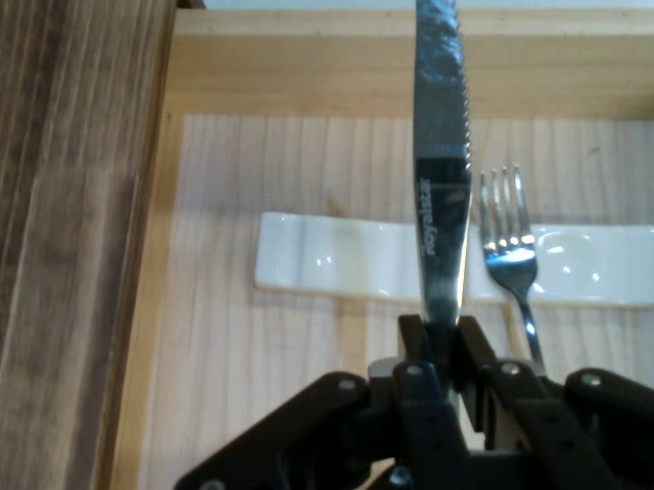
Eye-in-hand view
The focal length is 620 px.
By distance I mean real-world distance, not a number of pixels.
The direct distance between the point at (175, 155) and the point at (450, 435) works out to 327 mm.
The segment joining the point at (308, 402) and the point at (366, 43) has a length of 244 mm.
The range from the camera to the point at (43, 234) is 278 mm.
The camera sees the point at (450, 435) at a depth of 105 mm.
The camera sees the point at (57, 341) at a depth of 264 mm.
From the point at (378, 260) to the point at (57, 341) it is 171 mm.
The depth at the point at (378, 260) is 352 mm.
